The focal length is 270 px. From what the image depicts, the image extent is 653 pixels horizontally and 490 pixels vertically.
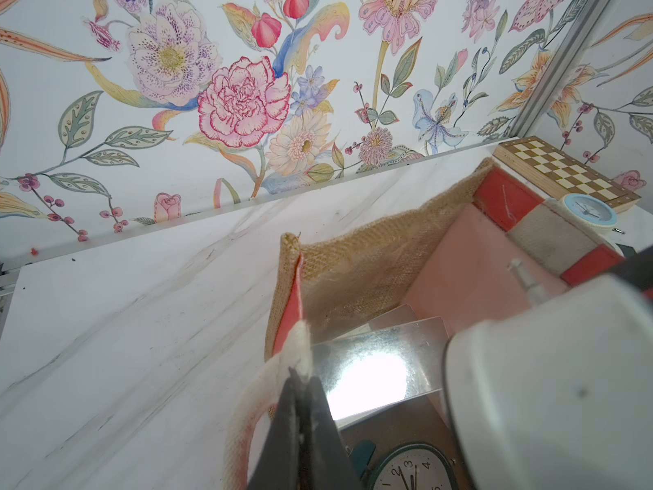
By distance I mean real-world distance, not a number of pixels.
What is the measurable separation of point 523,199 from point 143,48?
16.97 inches

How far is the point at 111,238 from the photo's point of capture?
1.428 feet

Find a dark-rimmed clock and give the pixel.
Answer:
[410, 471]

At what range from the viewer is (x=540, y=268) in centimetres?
19.9

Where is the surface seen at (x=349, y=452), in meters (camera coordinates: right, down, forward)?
(0.019, 0.174, 0.253)

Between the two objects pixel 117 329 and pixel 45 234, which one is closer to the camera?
pixel 117 329

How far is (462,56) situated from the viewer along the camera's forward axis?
57.7cm

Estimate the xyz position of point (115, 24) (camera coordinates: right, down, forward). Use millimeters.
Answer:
(-248, -241, 295)

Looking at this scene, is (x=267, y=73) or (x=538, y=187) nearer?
(x=267, y=73)

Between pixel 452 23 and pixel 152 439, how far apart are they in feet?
2.444

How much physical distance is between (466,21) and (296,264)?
626 mm

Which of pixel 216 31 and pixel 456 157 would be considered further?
pixel 456 157

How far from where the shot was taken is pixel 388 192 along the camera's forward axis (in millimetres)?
566

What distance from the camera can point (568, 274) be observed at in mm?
188

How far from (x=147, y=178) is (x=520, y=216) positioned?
47.8cm

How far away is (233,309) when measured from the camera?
0.371m

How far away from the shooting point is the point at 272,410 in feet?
0.432

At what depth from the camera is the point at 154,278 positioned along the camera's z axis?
0.385 m
